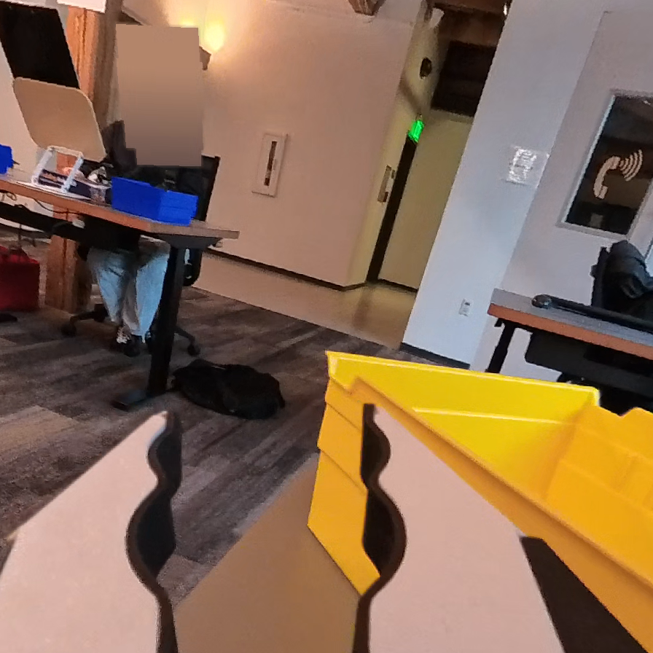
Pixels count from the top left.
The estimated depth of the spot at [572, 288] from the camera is 451.5 cm.
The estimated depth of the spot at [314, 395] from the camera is 308.5 cm.
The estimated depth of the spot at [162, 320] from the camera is 243.2 cm.
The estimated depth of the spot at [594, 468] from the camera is 38.9 cm.
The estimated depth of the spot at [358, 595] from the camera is 26.9 cm.
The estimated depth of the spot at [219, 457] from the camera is 202.6 cm.
